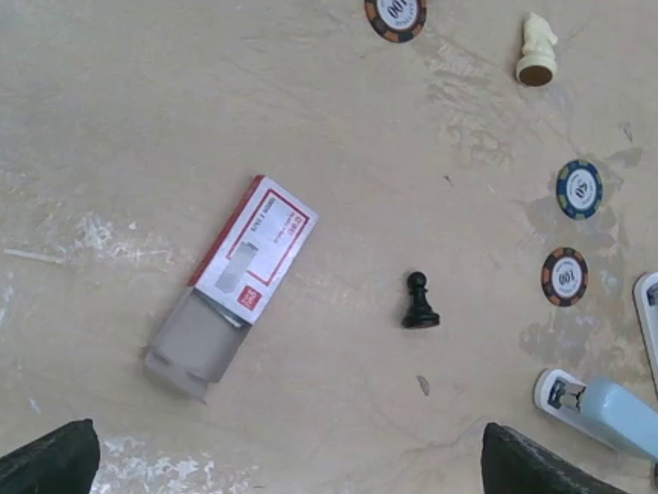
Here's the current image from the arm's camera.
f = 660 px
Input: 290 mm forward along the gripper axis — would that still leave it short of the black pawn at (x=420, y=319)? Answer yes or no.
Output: no
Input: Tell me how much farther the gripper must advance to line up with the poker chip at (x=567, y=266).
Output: 240 mm
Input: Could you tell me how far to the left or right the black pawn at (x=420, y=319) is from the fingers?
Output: right by 63 mm
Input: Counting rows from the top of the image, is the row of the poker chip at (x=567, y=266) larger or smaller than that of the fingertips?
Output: smaller
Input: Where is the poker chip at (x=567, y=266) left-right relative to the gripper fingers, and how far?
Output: right by 172 mm
